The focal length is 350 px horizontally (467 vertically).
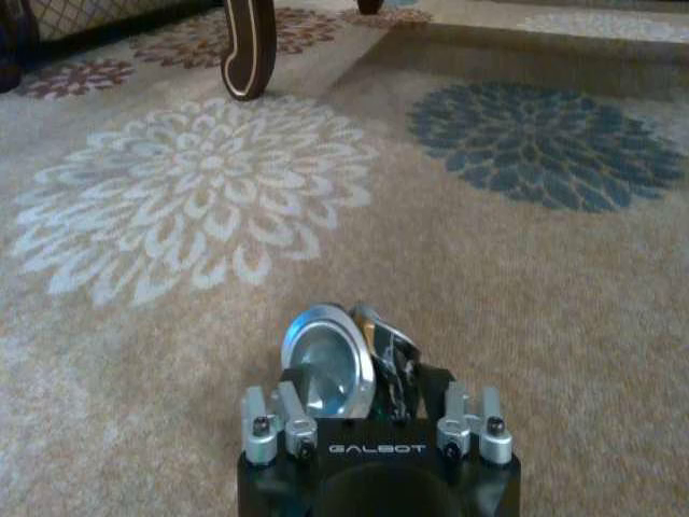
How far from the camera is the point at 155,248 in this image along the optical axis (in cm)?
35.9

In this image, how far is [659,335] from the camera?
0.895 feet

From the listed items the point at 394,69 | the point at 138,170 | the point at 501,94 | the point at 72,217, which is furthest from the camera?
the point at 394,69

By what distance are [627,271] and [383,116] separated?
374 mm

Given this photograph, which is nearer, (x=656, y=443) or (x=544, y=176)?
(x=656, y=443)

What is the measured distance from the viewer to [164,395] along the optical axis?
25.0 centimetres

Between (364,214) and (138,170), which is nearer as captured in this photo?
(364,214)

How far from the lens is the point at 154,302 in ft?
1.019

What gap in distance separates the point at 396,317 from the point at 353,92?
0.457 meters

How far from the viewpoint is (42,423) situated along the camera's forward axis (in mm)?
238

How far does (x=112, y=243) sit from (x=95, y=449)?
0.195m

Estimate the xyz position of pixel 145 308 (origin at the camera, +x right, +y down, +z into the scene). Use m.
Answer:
(-0.178, 0.030, 0.306)

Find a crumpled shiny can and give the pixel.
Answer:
(341,367)

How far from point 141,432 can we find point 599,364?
0.328 metres

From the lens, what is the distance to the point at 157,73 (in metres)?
0.747

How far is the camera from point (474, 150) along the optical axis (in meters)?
0.491

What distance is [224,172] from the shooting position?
462mm

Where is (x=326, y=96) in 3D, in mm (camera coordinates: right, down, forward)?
(-39, -230, 642)
